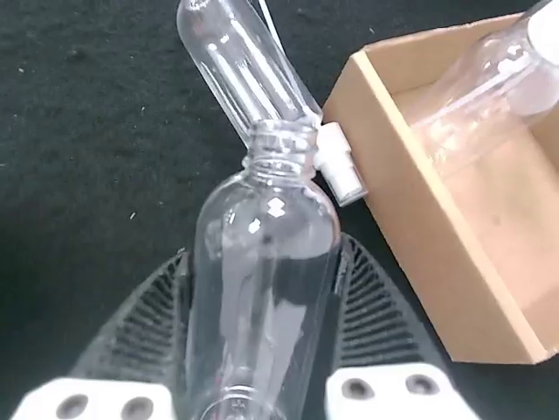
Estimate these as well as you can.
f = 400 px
> Please determine whether the point at (271, 92) is closer to the camera than the point at (432, 24). Answer in JSON.
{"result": true}
> Which is farther out, the point at (527, 183) or the point at (63, 66)? Answer in JSON.
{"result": "point at (527, 183)"}
> What's the camera depth reading for the point at (21, 149) in mm? Roughly is fine. Answer in JSON.
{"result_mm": 186}
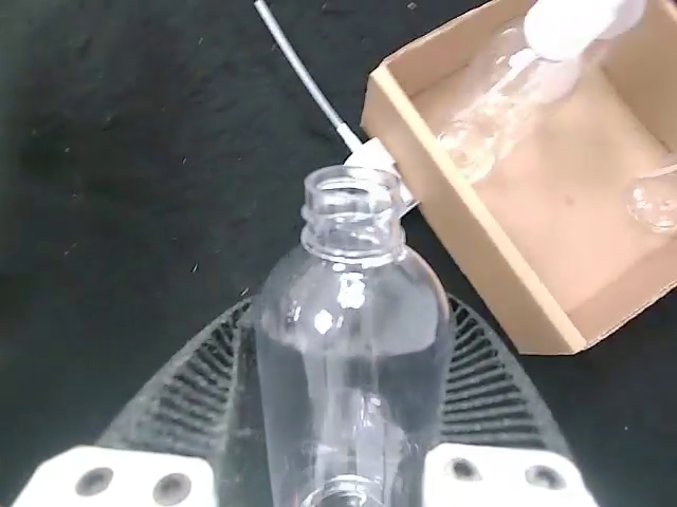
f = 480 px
> Please determine whether the point at (180, 468) is closer to the camera than the point at (168, 136). Answer in JSON.
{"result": true}
> Which is farther out, the point at (622, 263) or the point at (198, 484)? Answer in JSON.
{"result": "point at (622, 263)"}
> What's the camera depth reading for the point at (186, 34) in mm? Roughly is fine. Answer in JSON.
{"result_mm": 276}
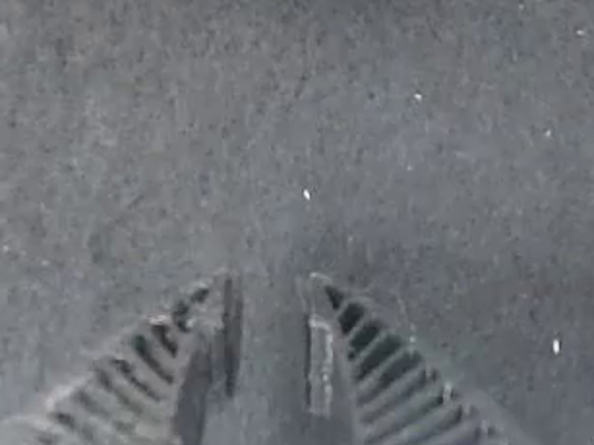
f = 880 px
> What's the camera depth reading for the point at (478, 144) in mm? Roughly is fine. Answer in JSON.
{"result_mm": 137}
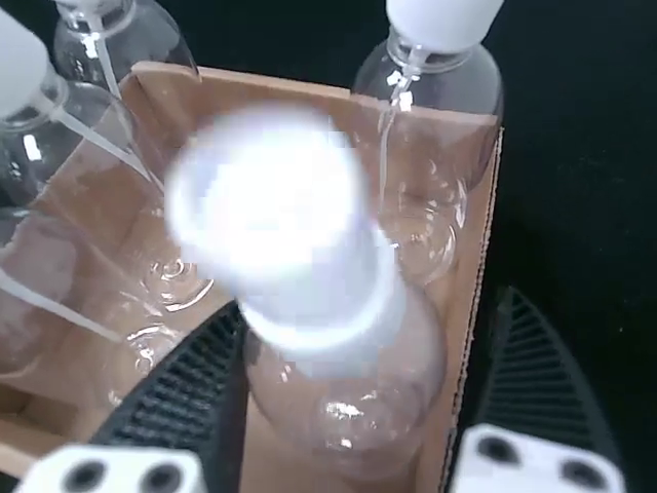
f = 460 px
> What's the camera depth reading for the point at (536, 278) in mm? Roughly is fine. Answer in JSON.
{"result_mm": 181}
